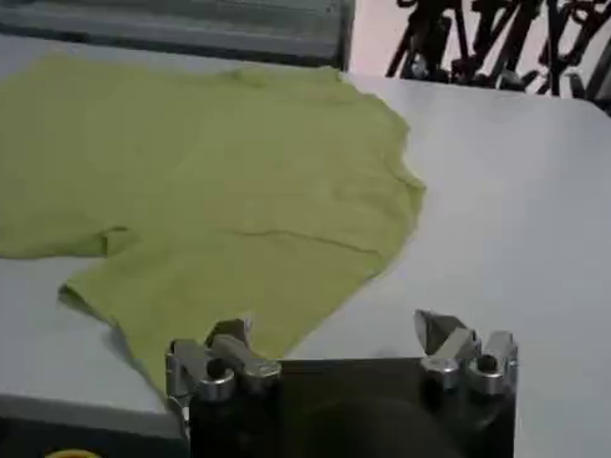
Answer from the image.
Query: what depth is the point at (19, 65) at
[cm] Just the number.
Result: 60.1
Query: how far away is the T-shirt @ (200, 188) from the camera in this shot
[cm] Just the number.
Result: 36.7
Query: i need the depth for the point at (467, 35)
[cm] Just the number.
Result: 123.3
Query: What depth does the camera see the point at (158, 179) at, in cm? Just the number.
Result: 37.5
